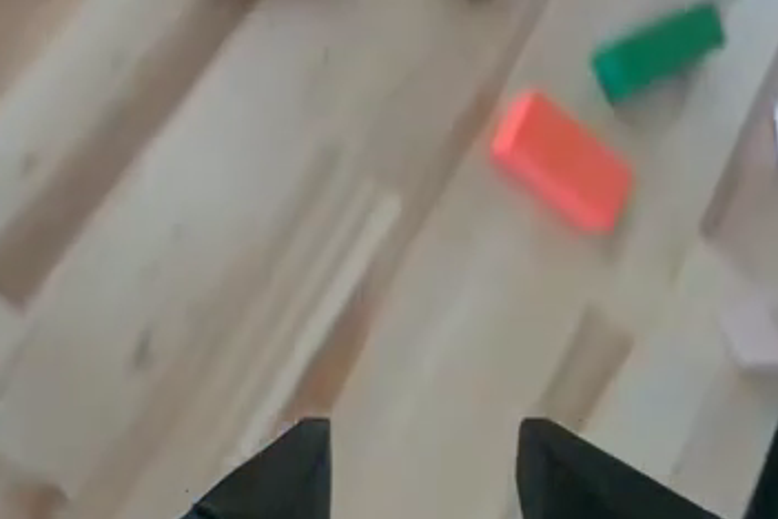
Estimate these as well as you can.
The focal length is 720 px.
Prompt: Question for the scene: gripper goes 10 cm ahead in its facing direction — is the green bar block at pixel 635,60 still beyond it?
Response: Yes

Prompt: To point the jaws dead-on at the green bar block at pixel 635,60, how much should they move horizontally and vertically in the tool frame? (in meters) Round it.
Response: Right: 0.11 m, up: 0.06 m

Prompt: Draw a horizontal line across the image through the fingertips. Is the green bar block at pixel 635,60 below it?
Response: No

